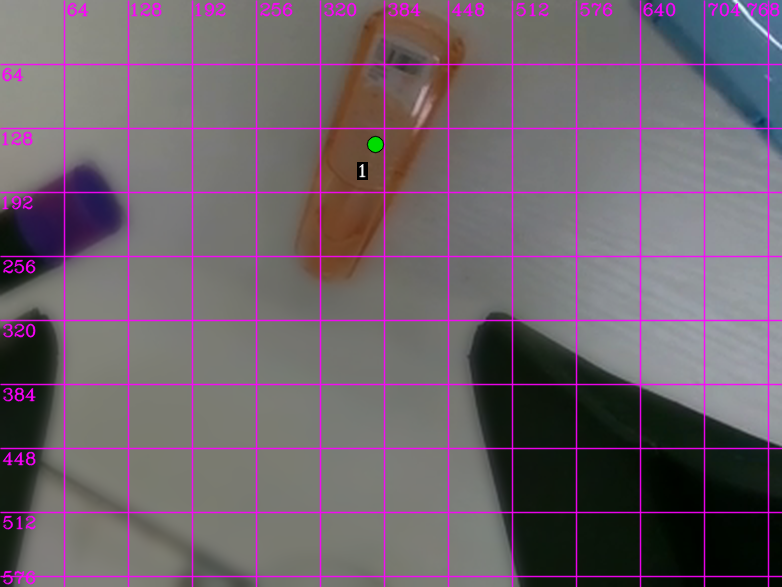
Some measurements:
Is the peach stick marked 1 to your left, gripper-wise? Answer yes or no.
no
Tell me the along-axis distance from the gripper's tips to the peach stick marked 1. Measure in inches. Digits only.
3.0
